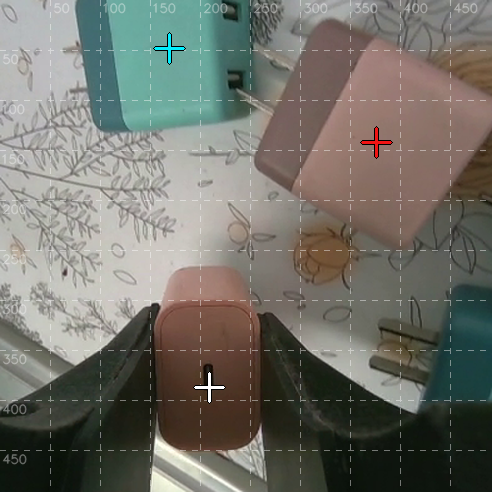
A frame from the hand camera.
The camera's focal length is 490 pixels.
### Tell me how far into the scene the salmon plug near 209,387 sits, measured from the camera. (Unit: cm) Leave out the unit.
12.8

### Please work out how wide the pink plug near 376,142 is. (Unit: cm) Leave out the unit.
4.5

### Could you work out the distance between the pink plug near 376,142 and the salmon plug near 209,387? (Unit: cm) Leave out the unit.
7.3

